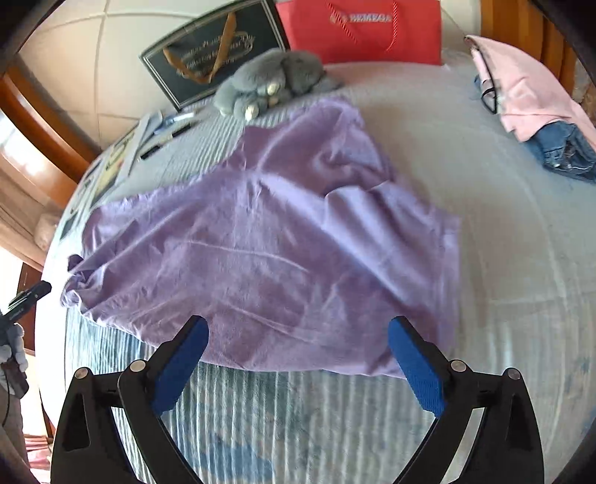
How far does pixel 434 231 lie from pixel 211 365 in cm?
19.7

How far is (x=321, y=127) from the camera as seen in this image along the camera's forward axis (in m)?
0.215

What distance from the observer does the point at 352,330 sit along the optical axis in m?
0.136

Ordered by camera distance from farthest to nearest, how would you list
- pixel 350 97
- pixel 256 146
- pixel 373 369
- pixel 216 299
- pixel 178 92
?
pixel 178 92
pixel 350 97
pixel 256 146
pixel 216 299
pixel 373 369

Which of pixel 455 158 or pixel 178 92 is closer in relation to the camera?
pixel 455 158

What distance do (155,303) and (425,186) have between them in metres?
0.271

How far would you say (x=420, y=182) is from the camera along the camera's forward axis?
174 mm

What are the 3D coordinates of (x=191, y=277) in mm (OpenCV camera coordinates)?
(-93, 22, 189)

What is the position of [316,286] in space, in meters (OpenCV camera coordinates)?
(0.013, 0.022, 0.154)

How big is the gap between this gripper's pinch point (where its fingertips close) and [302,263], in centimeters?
4.4

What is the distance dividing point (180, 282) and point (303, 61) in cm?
31.6

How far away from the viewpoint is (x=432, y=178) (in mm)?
172

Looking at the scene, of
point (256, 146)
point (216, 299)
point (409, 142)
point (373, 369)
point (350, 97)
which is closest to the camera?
point (373, 369)

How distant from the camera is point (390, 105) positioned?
224mm

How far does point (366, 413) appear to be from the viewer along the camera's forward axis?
0.120 metres

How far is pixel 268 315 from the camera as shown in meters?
0.155

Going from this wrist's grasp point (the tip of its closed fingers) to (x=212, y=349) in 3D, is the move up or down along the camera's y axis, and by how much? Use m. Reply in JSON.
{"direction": "down", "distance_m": 0.036}

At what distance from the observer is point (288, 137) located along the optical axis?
21.6 cm

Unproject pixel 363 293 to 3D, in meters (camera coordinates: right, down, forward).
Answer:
(0.044, 0.027, 0.143)

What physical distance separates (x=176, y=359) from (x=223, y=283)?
10.5 cm

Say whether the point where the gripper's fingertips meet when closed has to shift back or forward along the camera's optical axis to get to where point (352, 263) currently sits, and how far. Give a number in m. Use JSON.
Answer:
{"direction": "forward", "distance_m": 0.023}

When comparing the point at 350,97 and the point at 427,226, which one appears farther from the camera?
the point at 350,97

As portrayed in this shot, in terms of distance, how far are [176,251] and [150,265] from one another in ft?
0.136

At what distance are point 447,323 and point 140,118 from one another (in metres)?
1.003

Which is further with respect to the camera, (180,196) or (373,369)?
(180,196)

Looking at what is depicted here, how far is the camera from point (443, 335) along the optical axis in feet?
0.403

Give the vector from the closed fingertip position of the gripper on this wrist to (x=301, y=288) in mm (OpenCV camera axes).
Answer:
(2, -12, 26)
